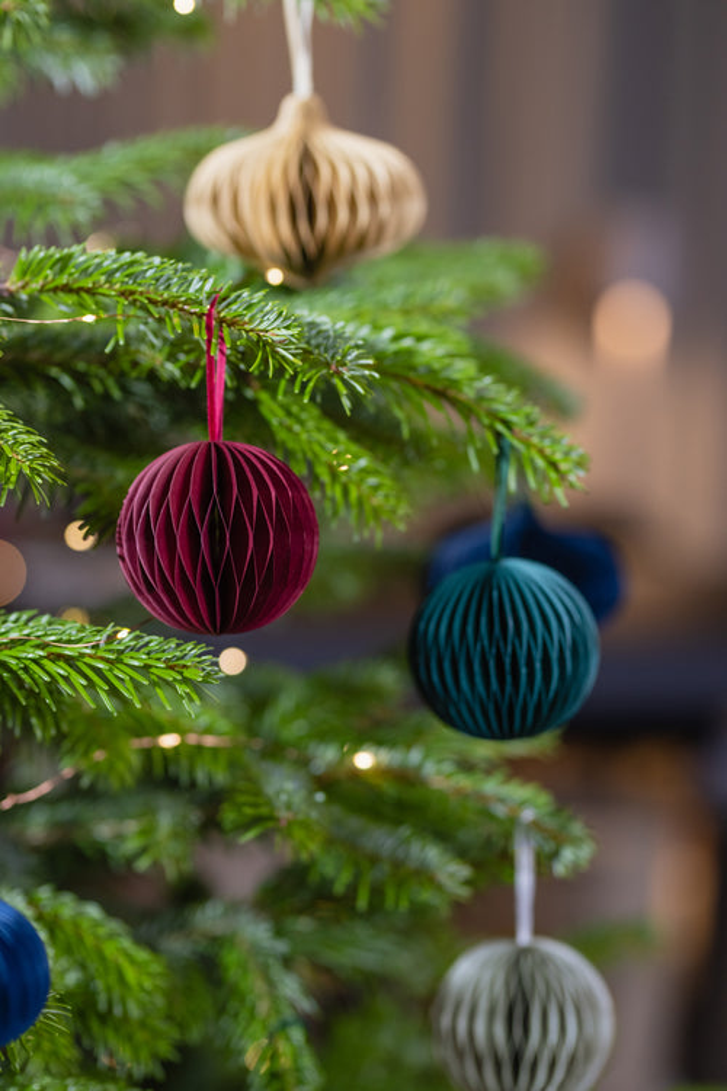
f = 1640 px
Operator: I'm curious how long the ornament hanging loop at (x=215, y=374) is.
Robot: 0.040 m.
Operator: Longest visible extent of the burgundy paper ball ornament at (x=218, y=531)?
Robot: 0.089 m.
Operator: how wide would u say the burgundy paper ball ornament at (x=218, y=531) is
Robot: 0.055 m.
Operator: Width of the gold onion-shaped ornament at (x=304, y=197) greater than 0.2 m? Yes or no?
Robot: No.
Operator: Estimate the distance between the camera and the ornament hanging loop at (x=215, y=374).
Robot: 0.454 m.
